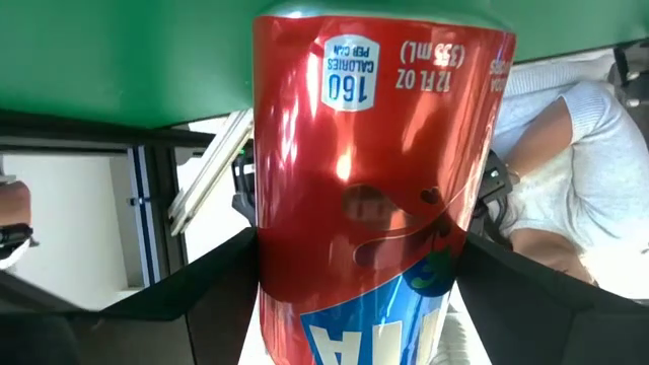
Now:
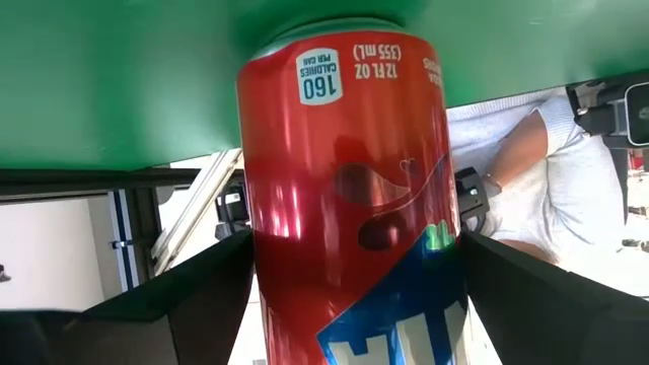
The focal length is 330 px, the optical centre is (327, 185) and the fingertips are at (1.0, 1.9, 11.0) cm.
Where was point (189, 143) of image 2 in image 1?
[206, 102]
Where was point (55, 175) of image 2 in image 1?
[72, 123]
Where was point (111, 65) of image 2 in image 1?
out of view
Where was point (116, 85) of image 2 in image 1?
out of view
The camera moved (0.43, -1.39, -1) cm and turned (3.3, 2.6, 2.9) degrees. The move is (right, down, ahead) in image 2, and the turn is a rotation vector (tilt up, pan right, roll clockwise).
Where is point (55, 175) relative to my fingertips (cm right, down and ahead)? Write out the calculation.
Match in image 1: (72, 123)
Lens distortion: small, but the shift is too small to rely on once the turn is undone
Depth ≈ 23.8 cm
Right of the camera ≈ -19.9 cm
Down from the camera ≈ -0.7 cm
From the fingertips = (right, down, depth) - fingertips = (-19.9, -0.7, 23.8) - (1.0, 1.9, 11.0) = (-20.9, -2.6, 12.8) cm
Between the fingers? no
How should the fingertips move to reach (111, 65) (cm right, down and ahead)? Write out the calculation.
Match in image 1: out of view, so can't triangulate
Depth ≈ 9.0 cm
Right of the camera = (x - centre x) × depth / focal length = (111 - 327) × 9.0 / 330 = -5.9 cm
Down from the camera = (y - centre y) × depth / focal length = (65 - 185) × 9.0 / 330 = -3.3 cm
From the fingertips = (right, down, depth) - fingertips = (-5.9, -3.3, 9.0) - (1.0, 1.9, 11.0) = (-6.9, -5.2, -2.0) cm
Between the fingers? no
